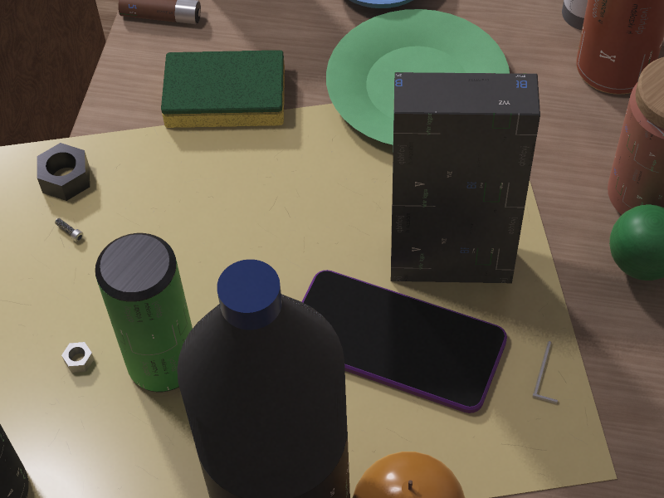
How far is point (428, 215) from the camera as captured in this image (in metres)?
0.89

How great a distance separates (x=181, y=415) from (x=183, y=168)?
0.22m

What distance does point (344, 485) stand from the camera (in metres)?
0.76

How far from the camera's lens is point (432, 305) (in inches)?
37.09

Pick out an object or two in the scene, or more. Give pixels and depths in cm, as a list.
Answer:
- sponge [223, 89]: 104.5 cm
- bolt [70, 230]: 99.2 cm

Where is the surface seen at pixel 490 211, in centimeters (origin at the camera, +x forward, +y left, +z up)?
(88.3, -11.1, 2.6)

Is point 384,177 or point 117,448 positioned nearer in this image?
point 117,448

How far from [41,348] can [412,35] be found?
41.5 cm

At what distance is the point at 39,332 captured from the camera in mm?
948

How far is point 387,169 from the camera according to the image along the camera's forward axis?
102.5cm

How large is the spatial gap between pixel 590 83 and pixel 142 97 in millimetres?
380

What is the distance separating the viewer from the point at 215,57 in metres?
1.06

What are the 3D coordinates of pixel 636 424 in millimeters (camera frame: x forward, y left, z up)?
(894, -215, -124)

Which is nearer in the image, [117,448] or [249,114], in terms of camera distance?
[117,448]

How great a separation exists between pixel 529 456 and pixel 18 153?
48.4 cm

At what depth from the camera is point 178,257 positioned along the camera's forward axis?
982 mm

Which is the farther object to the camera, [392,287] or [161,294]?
[392,287]

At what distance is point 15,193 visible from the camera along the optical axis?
1.02m
